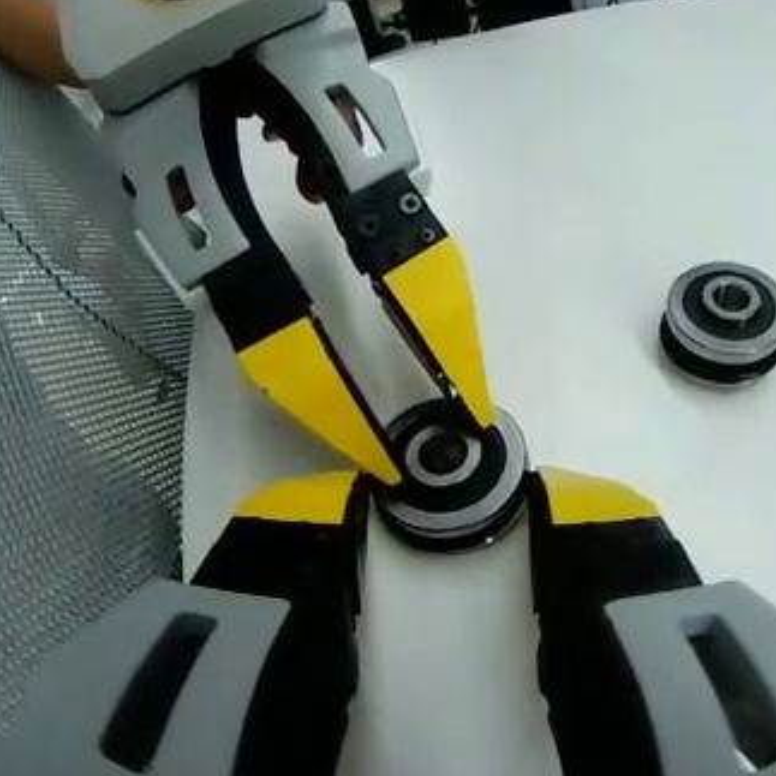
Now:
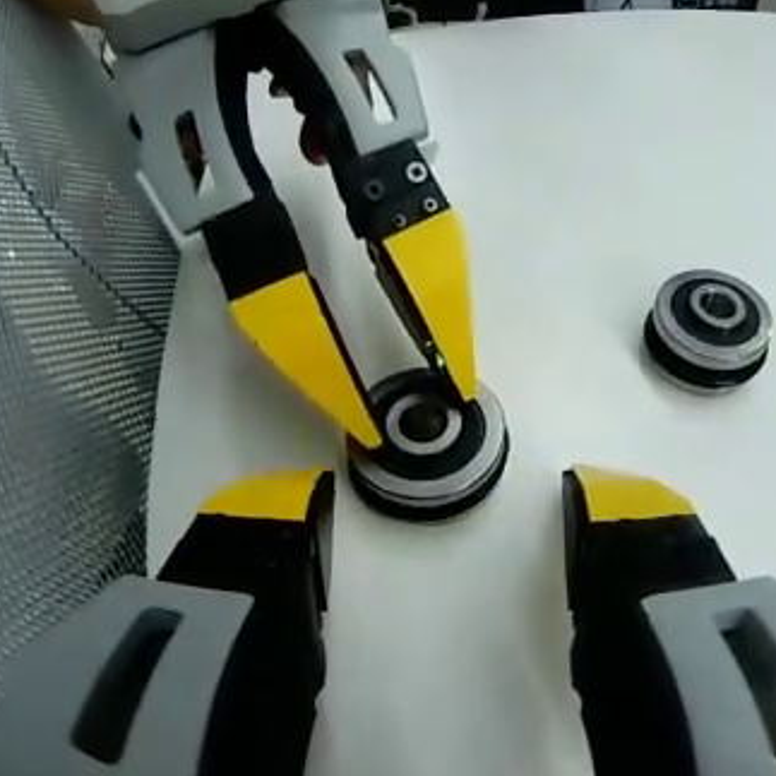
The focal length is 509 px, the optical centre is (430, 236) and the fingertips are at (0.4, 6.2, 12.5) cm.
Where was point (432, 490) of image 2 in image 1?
[457, 521]
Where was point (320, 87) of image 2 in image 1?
[307, 127]
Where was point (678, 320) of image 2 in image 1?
[691, 318]
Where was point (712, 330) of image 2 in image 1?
[727, 324]
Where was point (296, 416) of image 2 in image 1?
[317, 459]
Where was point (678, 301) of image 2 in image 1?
[690, 298]
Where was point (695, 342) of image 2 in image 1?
[710, 338]
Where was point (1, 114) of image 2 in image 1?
[4, 187]
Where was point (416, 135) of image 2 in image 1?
[408, 165]
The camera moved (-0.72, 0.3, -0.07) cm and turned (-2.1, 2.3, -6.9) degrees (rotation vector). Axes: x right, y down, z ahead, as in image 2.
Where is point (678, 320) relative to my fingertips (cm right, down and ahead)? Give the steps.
In image 1: (691, 318)
Lens distortion: significant, but it mostly cancels in the depth
With the camera's turn undone = (691, 318) rotated by (2.1, -2.3, 6.9) degrees = (654, 326)
Parallax in x = 654 - 678 = -24 px
Pixels from centre = 654 - 430 = 224 px
Depth = (focal length × move right - pixels from centre × move ahead) / parallax = (509 × (-0.72) - 224 × (-0.07)) / (-24) = (-366.48 - (-15.68)) / (-24) = -350.8 / (-24) = 14.6 cm
Right of the camera ≈ 7.8 cm
Down from the camera ≈ 2.7 cm
From the fingertips = (right, down, depth) - fingertips = (7.8, 2.7, 14.6) - (0.4, 6.2, 12.5) = (7.4, -3.5, 2.1) cm
If I closed now, would that point be between the fingertips? no
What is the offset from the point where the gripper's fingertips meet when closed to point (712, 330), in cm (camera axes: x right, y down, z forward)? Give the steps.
In image 1: (727, 324)
Lens distortion: significant, but it mostly cancels in the depth
With the camera's turn undone = (727, 324) rotated by (2.1, -2.3, 6.9) degrees = (687, 336)
Parallax in x = 687 - 712 = -25 px
Pixels from centre = 687 - 430 = 257 px
Depth = (focal length × move right - pixels from centre × move ahead) / parallax = (509 × (-0.72) - 257 × (-0.07)) / (-25) = (-366.48 - (-17.99)) / (-25) = -348.49 / (-25) = 13.9 cm
Right of the camera ≈ 8.7 cm
Down from the camera ≈ 2.9 cm
From the fingertips = (right, down, depth) - fingertips = (8.7, 2.9, 13.9) - (0.4, 6.2, 12.5) = (8.3, -3.3, 1.4) cm
If I closed now, would that point be between the fingertips? no
